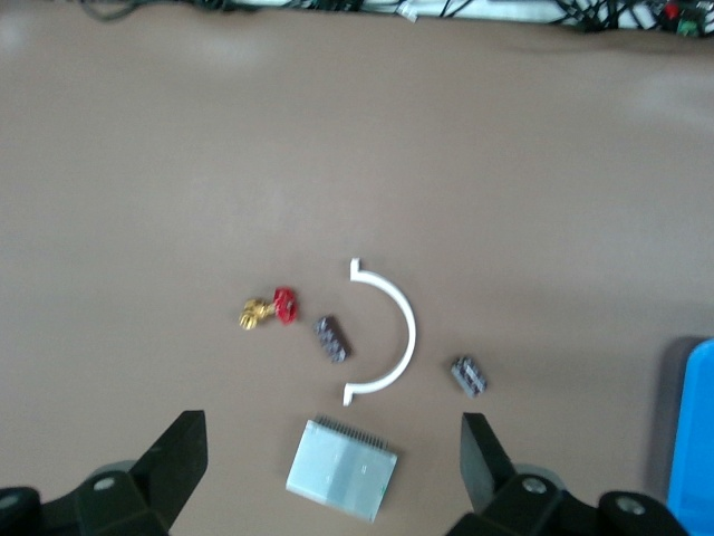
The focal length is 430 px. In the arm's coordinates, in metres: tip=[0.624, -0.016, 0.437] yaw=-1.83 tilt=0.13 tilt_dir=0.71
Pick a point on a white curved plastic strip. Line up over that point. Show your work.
White curved plastic strip: at (358, 276)
Where the gripper would land: (388, 312)
Gap right in the picture ≈ -0.039 m
Gap up in the picture ≈ 0.052 m
Picture right, in the arm's axes = (cos(yaw), sin(yaw)) = (cos(-1.83), sin(-1.83)) = (-0.256, -0.967)
Picture up, in the arm's axes = (-sin(yaw), cos(yaw)) = (0.967, -0.256)
Move = gap right × picture right + gap up × picture up = -0.039 × (-0.256, -0.967) + 0.052 × (0.967, -0.256) = (0.060, 0.024) m
New position = tip + move = (0.624, -0.016) + (0.060, 0.024) = (0.684, 0.008) m
Distance to move = √(0.060² + 0.024²) = 0.065 m
Already lined up (within 0.02 m)? 0.065 ≥ 0.02, so no
